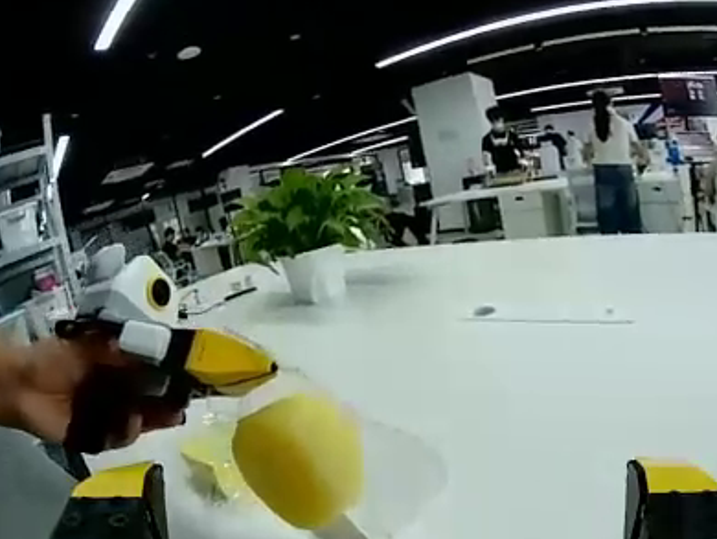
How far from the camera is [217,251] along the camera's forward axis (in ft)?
19.047

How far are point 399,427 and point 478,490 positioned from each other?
129mm

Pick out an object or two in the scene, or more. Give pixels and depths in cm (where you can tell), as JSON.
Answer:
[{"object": "potted plant", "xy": [304, 217], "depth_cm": 85.0}, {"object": "rounded yellow silicone block", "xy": [298, 457], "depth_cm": 16.5}, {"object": "white table", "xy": [576, 396], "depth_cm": 33.8}, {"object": "clear plastic wrapper", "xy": [398, 468]}, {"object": "thin flat strip", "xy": [541, 313], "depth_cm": 55.8}]

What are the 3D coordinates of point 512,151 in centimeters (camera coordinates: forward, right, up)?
(400.3, 170.4, 136.4)

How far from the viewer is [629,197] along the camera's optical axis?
85.55 inches

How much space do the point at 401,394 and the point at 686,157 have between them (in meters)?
3.198

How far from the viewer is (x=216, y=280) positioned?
1.697 m

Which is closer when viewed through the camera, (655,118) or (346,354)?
(346,354)

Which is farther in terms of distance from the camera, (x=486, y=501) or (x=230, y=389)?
(x=486, y=501)

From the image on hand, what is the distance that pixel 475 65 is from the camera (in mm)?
5066

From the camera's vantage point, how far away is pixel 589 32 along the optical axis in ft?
11.845

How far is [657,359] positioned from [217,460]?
0.491 metres

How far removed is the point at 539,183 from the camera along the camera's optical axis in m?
3.290

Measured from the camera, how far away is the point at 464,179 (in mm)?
5132

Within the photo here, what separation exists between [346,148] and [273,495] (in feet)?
20.090

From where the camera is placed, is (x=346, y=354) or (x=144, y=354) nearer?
(x=144, y=354)

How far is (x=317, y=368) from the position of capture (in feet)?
1.868

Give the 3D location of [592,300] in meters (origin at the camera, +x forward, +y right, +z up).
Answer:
(0.553, 0.385, -0.047)
